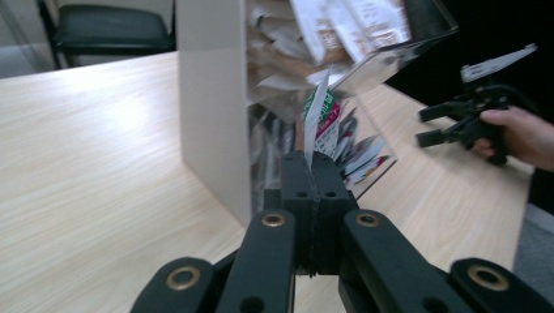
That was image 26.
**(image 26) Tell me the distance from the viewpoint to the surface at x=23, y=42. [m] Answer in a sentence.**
The camera sees the surface at x=23, y=42 at a depth of 1.283 metres.

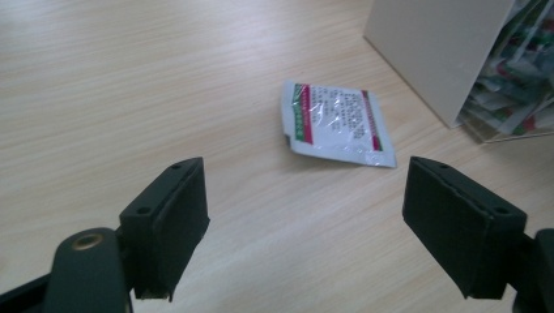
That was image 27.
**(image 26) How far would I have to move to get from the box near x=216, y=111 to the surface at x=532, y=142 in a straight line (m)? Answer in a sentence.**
As the crow flies, the box near x=216, y=111 to the surface at x=532, y=142 is 0.436 metres.

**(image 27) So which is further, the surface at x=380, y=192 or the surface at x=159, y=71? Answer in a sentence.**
Between the surface at x=159, y=71 and the surface at x=380, y=192, the one that lies farther from the camera is the surface at x=159, y=71.

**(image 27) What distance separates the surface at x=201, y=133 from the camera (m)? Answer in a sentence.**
Measured from the camera, the surface at x=201, y=133 is 0.204 metres away.

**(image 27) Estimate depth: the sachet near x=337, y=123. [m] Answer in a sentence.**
The range from the camera to the sachet near x=337, y=123 is 0.207 metres.

